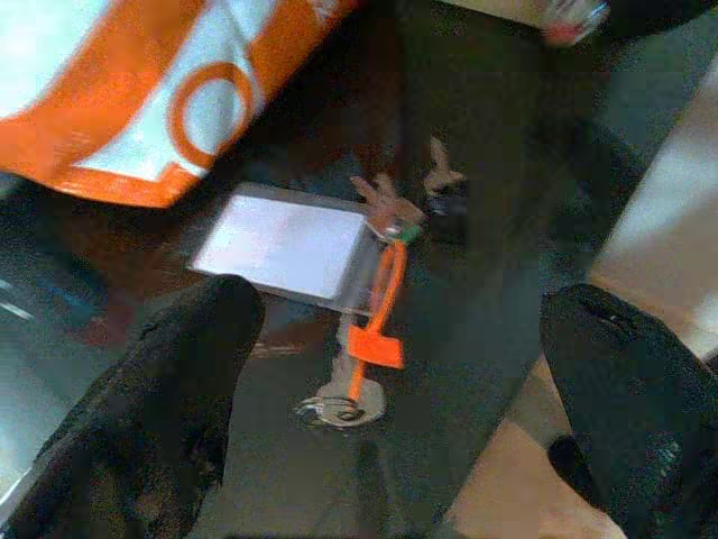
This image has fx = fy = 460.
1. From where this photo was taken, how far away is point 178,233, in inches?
10.4
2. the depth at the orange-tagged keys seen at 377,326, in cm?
20.3
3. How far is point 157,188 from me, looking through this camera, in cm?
25.9
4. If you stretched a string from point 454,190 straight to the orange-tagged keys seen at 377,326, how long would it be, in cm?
8.5
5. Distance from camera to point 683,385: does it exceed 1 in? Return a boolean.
true
